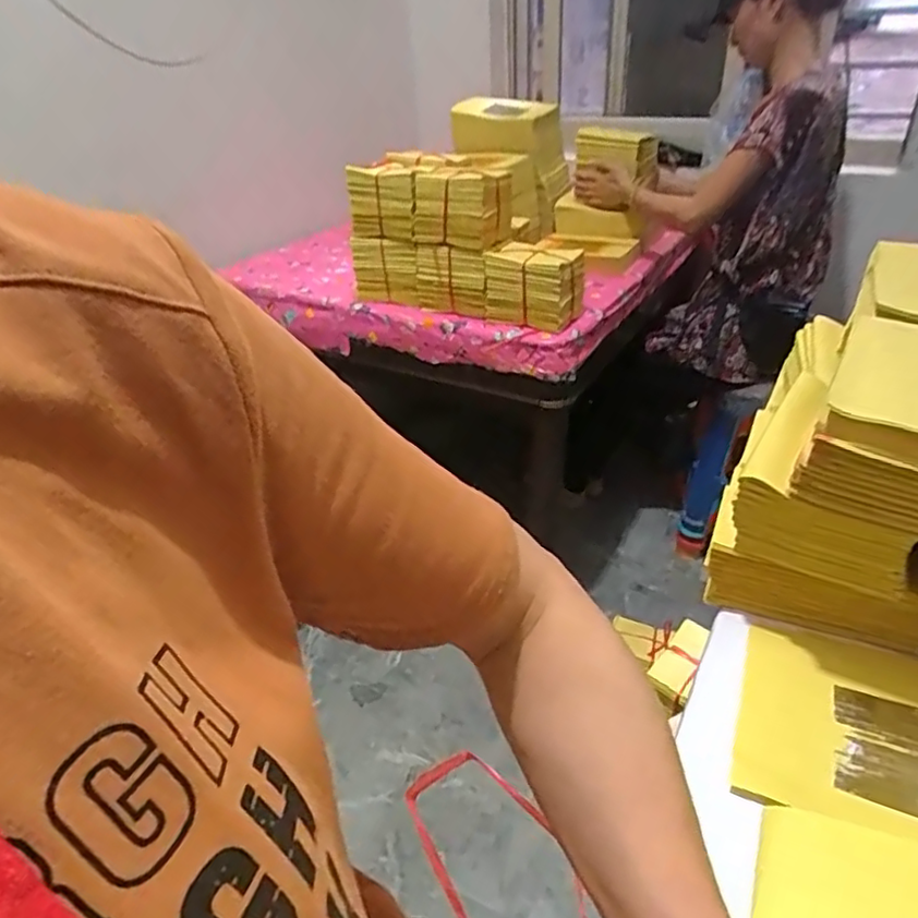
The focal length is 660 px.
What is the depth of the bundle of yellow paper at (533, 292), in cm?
129.4
